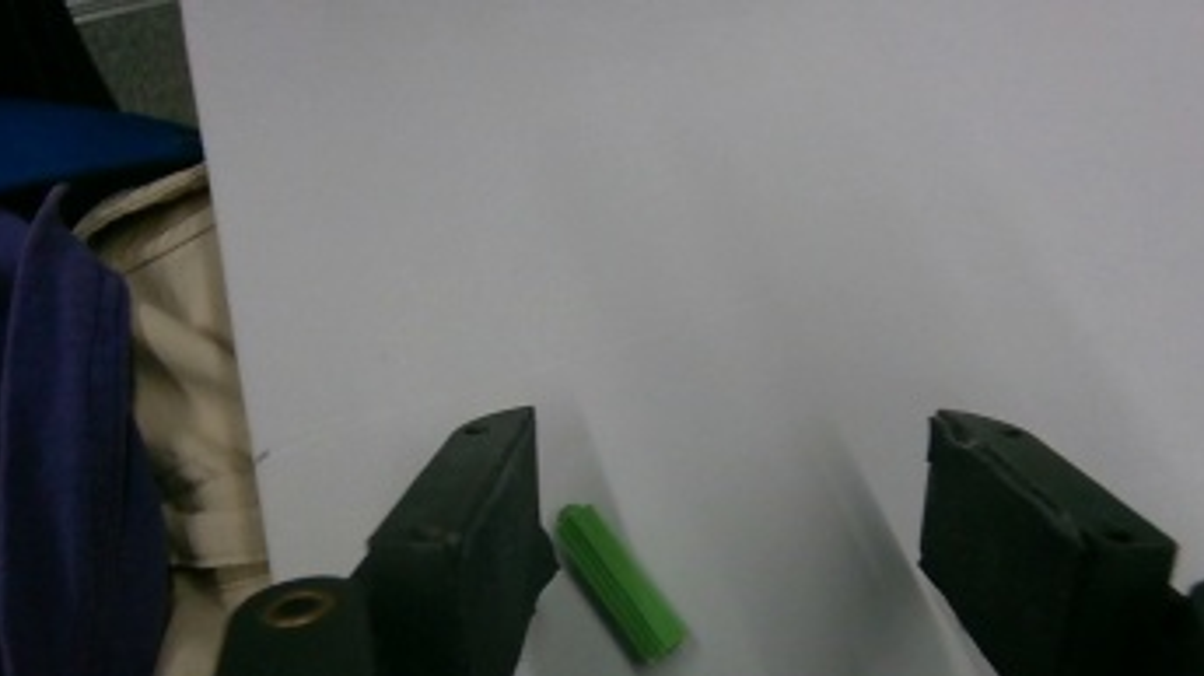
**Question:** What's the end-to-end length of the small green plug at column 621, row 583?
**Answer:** It measures roughly 2.6 cm.

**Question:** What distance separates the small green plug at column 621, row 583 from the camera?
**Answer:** That's 11.0 cm.

